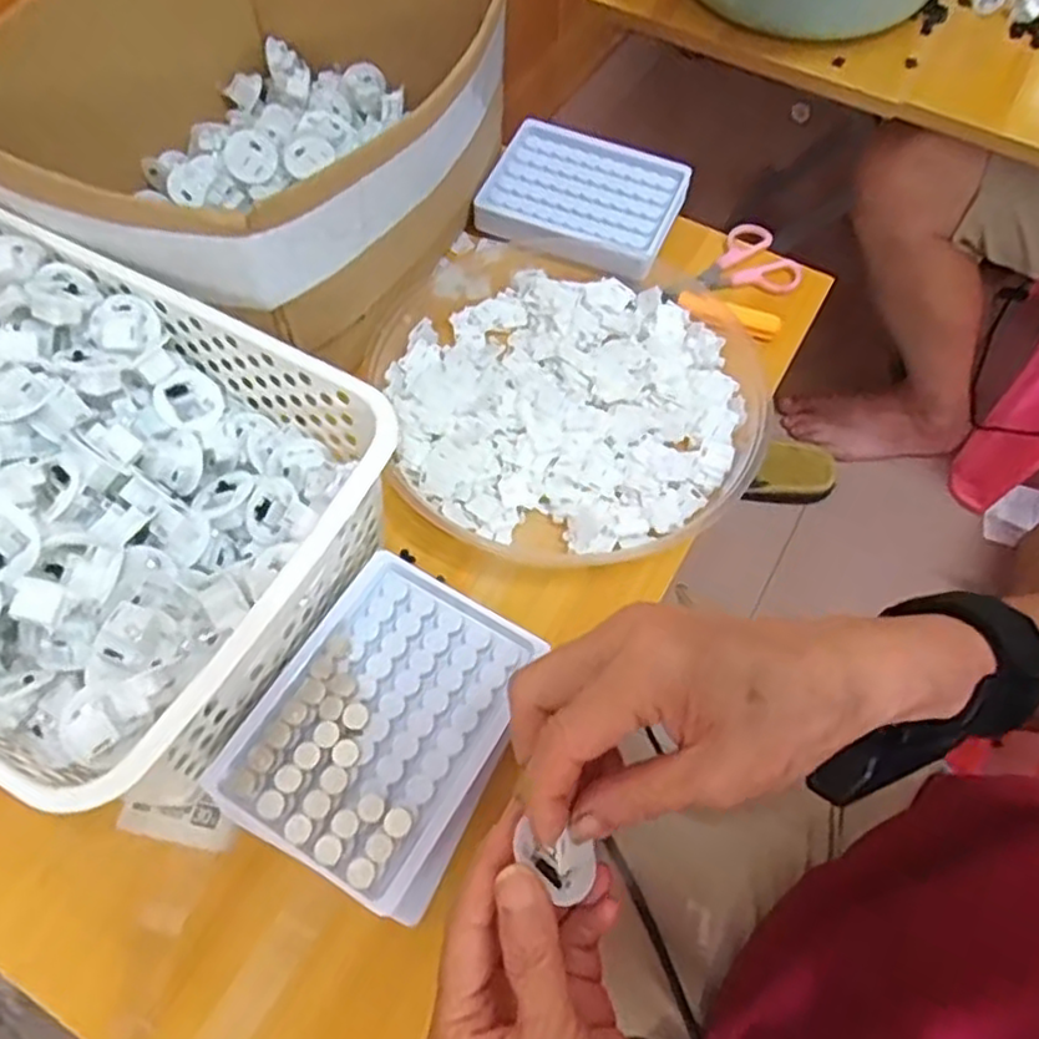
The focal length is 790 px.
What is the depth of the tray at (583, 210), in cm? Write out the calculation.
Edge pixels: (491, 170), (671, 227)
Actual size ≈ 13.5 cm
Size in the image = √((671 − 491)² + (227 − 170)²) = 189 px
Depth = focal length × actual size / size in the image = 790 × 13.5 / 189 = 56.4 cm
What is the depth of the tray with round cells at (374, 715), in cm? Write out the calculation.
Edge pixels: (465, 596), (303, 865)
Actual size ≈ 13.9 cm
Size in the image = √((465 − 303)² + (865 − 596)²) = 314 px
Depth = focal length × actual size / size in the image = 790 × 13.9 / 314 = 35.0 cm
